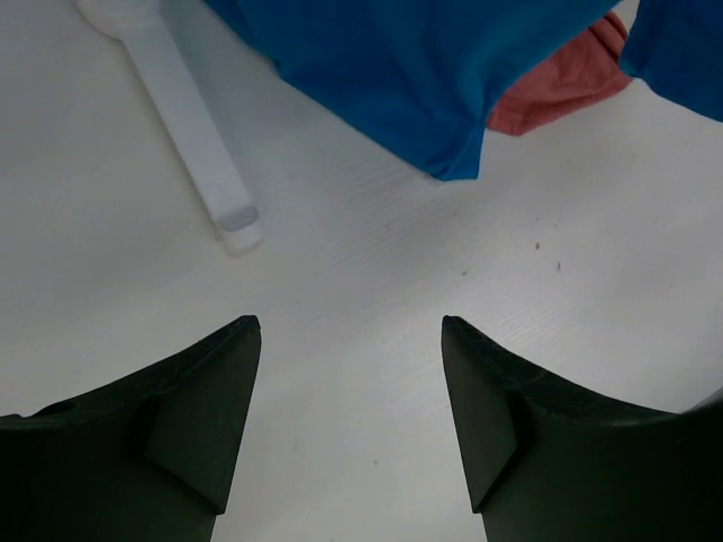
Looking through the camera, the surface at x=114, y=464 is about 6.5 cm away.
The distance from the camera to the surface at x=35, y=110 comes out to 28.8 cm.
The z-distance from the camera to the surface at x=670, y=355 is 40.2 cm.
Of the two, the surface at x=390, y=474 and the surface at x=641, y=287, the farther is the surface at x=641, y=287.
